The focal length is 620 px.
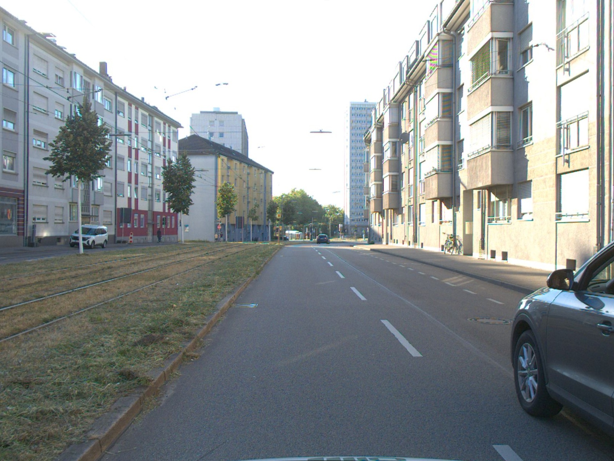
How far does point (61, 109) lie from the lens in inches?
2090

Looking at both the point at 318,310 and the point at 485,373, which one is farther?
the point at 318,310

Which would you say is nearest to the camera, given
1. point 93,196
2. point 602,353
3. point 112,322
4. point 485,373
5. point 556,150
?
point 602,353

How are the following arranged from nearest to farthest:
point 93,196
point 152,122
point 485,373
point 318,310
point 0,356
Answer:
point 485,373 → point 0,356 → point 318,310 → point 93,196 → point 152,122

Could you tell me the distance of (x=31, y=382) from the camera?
219 inches

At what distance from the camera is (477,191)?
95.4 feet

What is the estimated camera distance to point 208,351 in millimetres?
7740

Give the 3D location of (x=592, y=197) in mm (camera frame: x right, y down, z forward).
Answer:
(8156, -896, 17457)

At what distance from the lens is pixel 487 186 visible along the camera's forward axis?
27.1 meters

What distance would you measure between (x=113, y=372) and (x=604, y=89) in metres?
15.6

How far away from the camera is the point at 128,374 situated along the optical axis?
5.79 metres

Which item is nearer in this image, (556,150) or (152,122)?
(556,150)

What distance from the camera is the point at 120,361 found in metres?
6.37

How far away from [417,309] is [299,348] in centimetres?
415

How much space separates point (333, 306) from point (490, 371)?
5.67 meters

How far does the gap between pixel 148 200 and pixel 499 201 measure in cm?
5735

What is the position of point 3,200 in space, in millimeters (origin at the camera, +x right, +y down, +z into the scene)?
(-22573, -2119, 46773)

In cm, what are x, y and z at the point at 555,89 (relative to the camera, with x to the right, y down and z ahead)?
(812, -438, 1997)

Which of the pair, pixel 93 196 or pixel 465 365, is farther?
pixel 93 196

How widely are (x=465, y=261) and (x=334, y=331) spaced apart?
702 inches

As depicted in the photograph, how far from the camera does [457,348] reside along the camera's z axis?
25.7ft

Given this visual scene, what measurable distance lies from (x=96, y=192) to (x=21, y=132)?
561 inches

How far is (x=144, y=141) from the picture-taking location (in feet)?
247
